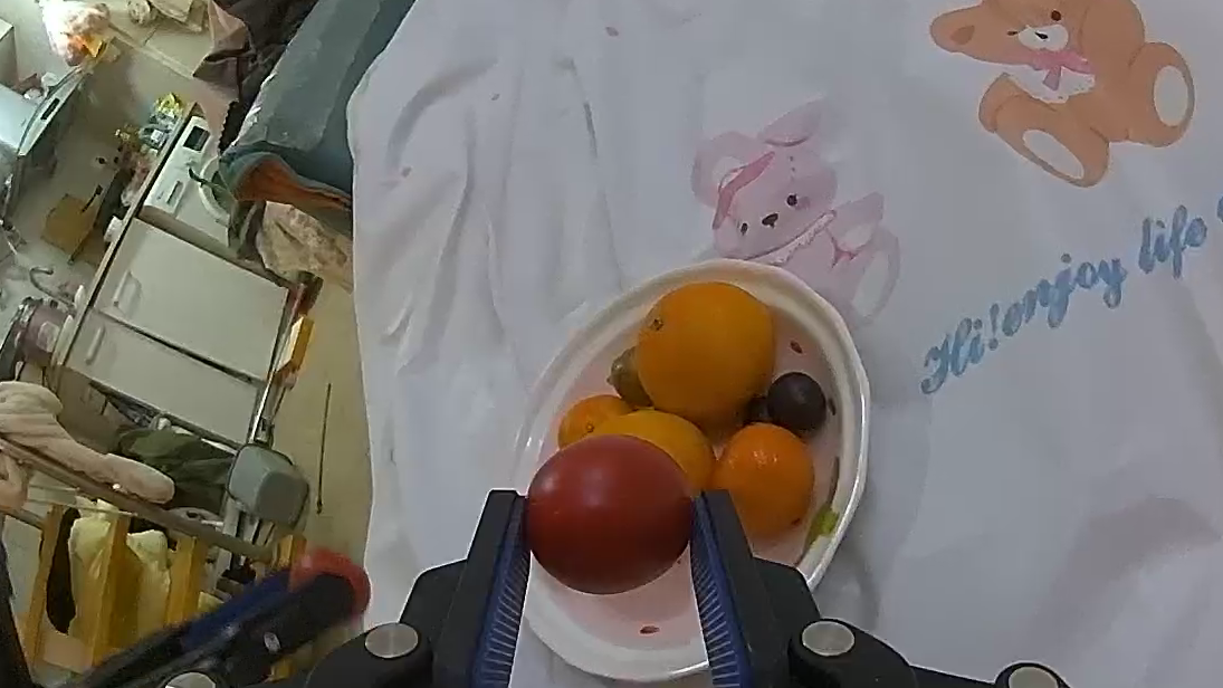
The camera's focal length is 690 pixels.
Operator: I'd like to know the width of the dark round fruit at pixel (609, 508). Tell me briefly.
Robot: Maybe 2.9 cm.
Operator: How distant is the dark round fruit at pixel (609, 508) from the white bowl at pixel (639, 634)? Tell me briefly.
Robot: 19.3 cm or so.
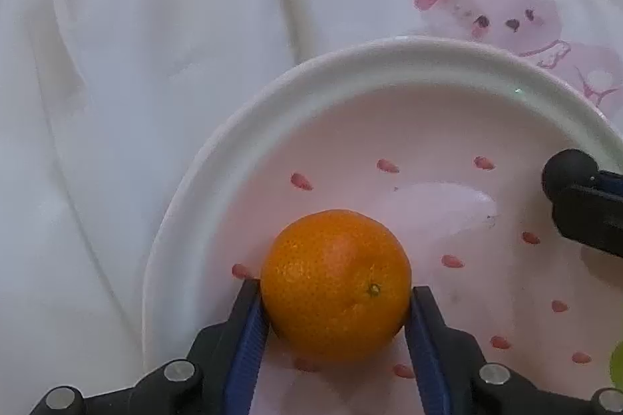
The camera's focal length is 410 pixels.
Operator: I'd like to know the width of the orange at pixel (334, 282). Tell me briefly.
Robot: Maybe 4.2 cm.
Operator: How distant is the pink plate at pixel (434, 138) from the orange at pixel (334, 282)? Tell me briefly.
Robot: 7.5 cm or so.
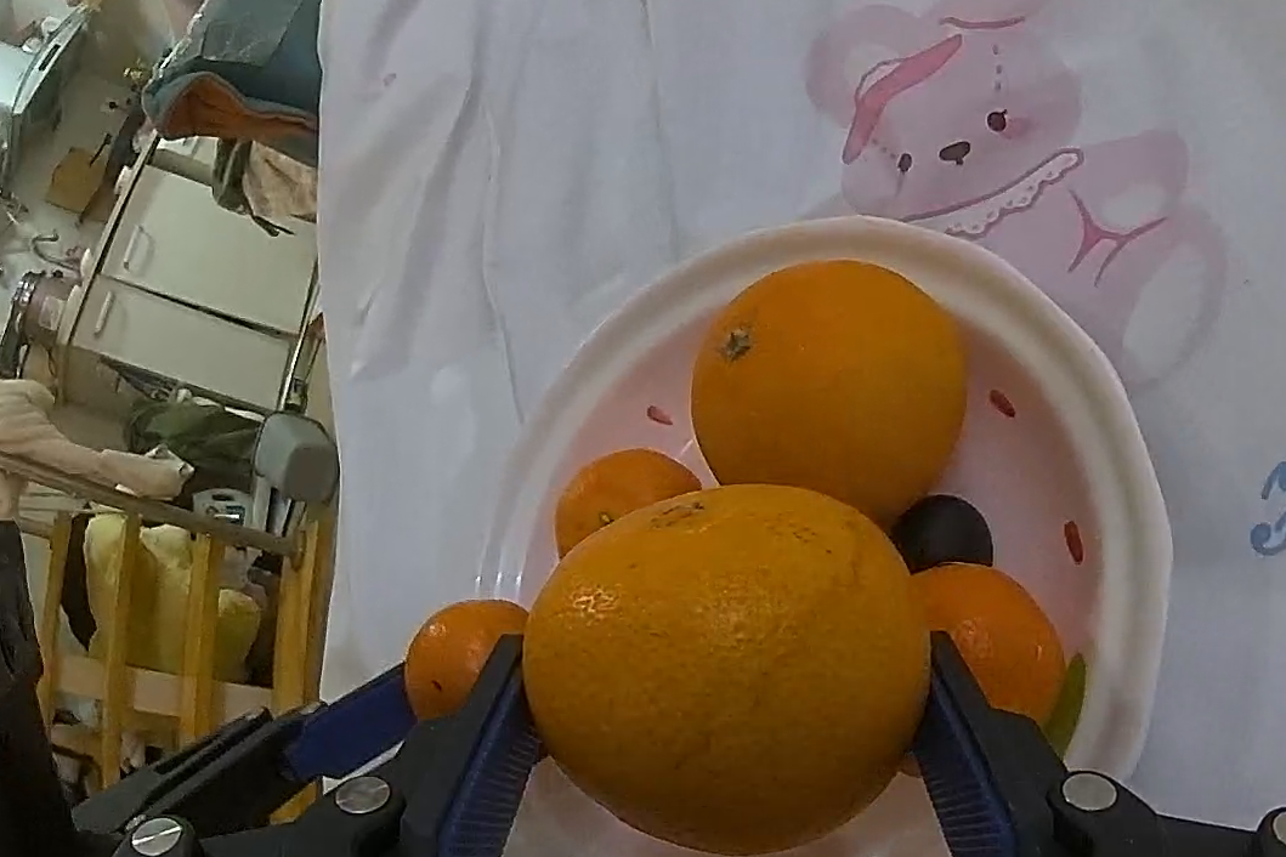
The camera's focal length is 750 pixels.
Operator: I'd like to know the width of the larger orange at pixel (726, 660). Tell me briefly.
Robot: Maybe 5.8 cm.
